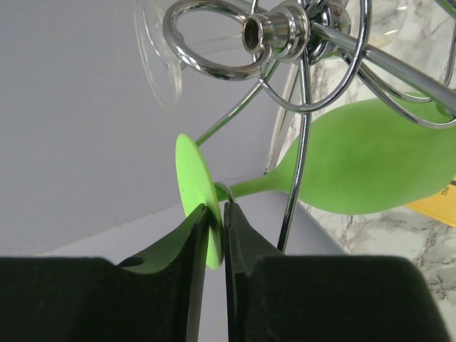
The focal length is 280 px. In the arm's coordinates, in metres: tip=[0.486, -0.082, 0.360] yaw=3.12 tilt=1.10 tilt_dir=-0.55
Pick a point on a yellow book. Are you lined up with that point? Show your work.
Yellow book: at (439, 206)
Where the gripper would land if lowered vertically: right of the image
Gap right in the image ≈ -0.013 m
Gap up in the image ≈ -0.104 m
Image right, in the arm's axes = (cos(yaw), sin(yaw)) = (cos(3.12), sin(3.12)) = (-1.000, 0.022)
Image up, in the arm's axes = (-sin(yaw), cos(yaw)) = (-0.022, -1.000)
Move = gap right × image right + gap up × image up = -0.013 × (-1.000, 0.022) + (-0.104) × (-0.022, -1.000) = (0.015, 0.104) m
Goal = tip + move = (0.486, -0.082) + (0.015, 0.104) = (0.501, 0.022) m
Length of the move = √(0.015² + 0.104²) = 0.105 m
Lined up (within 0.02 m)? 0.105 ≥ 0.02, so no
